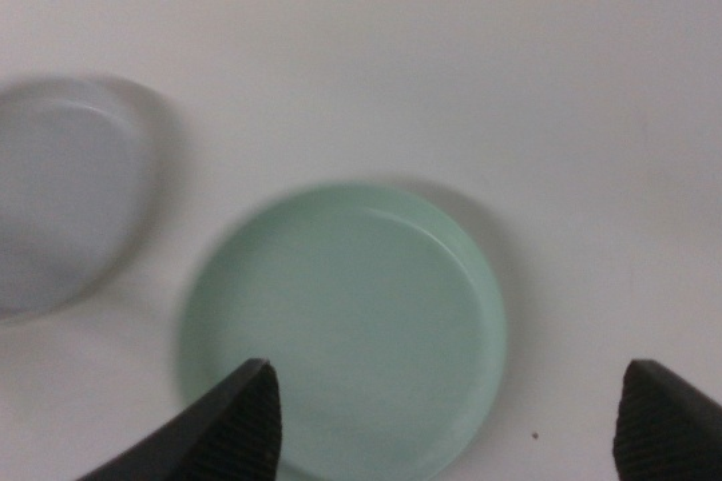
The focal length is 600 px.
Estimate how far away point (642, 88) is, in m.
0.39
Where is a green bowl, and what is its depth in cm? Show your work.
Position in the image: (344, 328)
Endpoints: (179, 332), (506, 332)
Span in the image = 506 − 179 = 327 px
Actual span ≈ 18.7 cm
Distance = focal length × actual span / span in the image = 600 × 18.7 / 327 = 34.3 cm
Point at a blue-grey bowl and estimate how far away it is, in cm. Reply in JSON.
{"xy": [56, 189], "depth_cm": 42.0}
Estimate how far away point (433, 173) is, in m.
0.39
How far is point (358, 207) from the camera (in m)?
0.38
